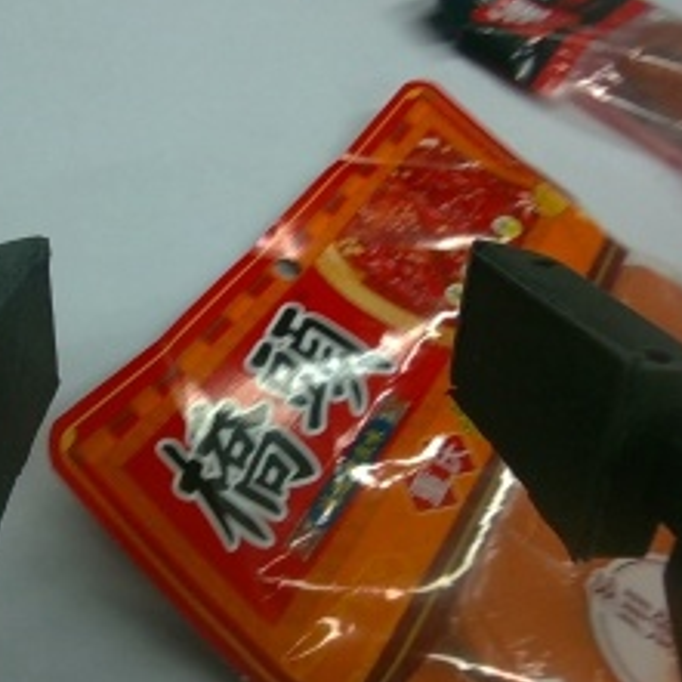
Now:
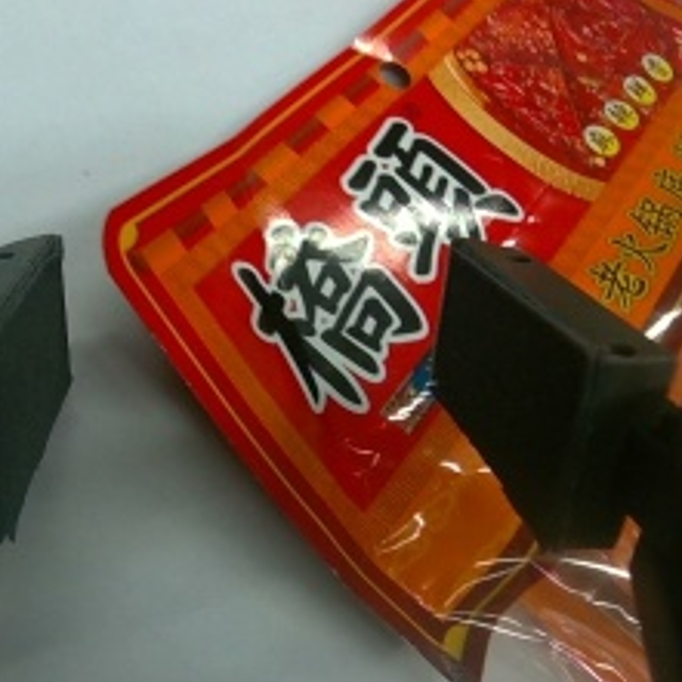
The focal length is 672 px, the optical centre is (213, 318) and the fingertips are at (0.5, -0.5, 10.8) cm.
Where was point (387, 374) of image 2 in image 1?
[288, 513]
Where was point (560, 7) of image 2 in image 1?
[422, 190]
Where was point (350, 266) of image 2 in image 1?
[254, 430]
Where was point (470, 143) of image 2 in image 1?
[350, 314]
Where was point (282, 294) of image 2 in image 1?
[200, 459]
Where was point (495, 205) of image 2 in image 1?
[372, 362]
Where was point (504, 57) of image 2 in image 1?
[376, 239]
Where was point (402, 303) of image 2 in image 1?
[298, 455]
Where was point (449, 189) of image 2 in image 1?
[333, 355]
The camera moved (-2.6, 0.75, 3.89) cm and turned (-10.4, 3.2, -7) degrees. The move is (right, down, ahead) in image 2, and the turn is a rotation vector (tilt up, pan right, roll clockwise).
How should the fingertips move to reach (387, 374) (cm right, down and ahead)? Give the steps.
Same point in image 1: (288, 513)
Lens distortion: small
Corrected for the turn = (288, 513) rotated by (10.4, -3.2, 7) degrees = (232, 391)
Disparity in x = 232 − 387 = -155 px
Pixels from centre = 232 − 213 = 19 px
Depth = (focal length × move right − pixels from centre × move ahead) / disparity = (672 × (-2.6) − 19 × 3.89) / (-155) = (-1747.2 − 73.91) / (-155) = -1821.11 / (-155) = 11.7 cm
Right of the camera = (x − centre x) × depth / focal length = (387 − 213) × 11.7 / 672 = 3.0 cm
Down from the camera = (y − centre y) × depth / focal length = (374 − 318) × 11.7 / 672 = 1.0 cm
Offset = (right, down, depth) − fingertips = (3.0, 1.0, 11.7) − (0.5, -0.5, 10.8) = (2.5, 1.5, 0.9) cm
Would the fingertips close on that exact spot? maybe
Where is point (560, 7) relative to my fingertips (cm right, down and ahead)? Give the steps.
Same point in image 1: (422, 190)
Lens distortion: small
Corrected for the turn = (422, 190) rotated by (10.4, -3.2, 7) degrees = (413, 87)
Disparity in x = 413 − 560 = -147 px
Pixels from centre = 413 − 213 = 200 px
Depth = (focal length × move right − pixels from centre × move ahead) / disparity = (672 × (-2.6) − 200 × 3.89) / (-147) = (-1747.2 − 778) / (-147) = -2525.2 / (-147) = 17.2 cm
Right of the camera ≈ 9.0 cm
Down from the camera ≈ -8.1 cm
Offset = (right, down, depth) − fingertips = (9.0, -8.1, 17.2) − (0.5, -0.5, 10.8) = (8.5, -7.6, 6.4) cm
Would the fingertips close on that exact spot? no
